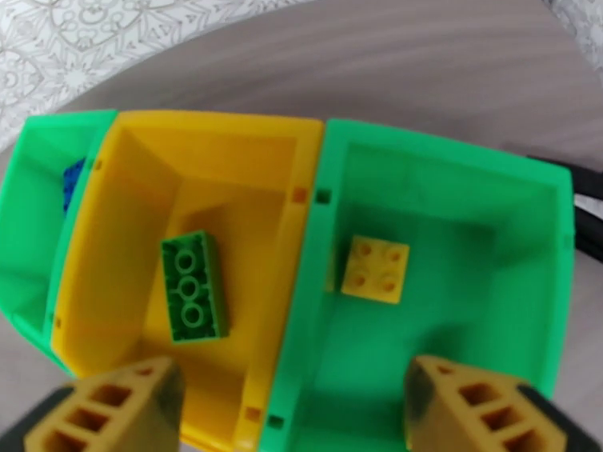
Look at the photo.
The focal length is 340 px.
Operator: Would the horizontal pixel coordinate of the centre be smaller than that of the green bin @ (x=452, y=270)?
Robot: Yes.
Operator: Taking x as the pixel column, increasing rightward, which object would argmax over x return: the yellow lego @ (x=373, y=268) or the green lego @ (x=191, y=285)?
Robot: The yellow lego.
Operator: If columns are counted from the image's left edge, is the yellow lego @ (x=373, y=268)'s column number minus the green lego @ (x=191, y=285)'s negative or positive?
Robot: Positive.
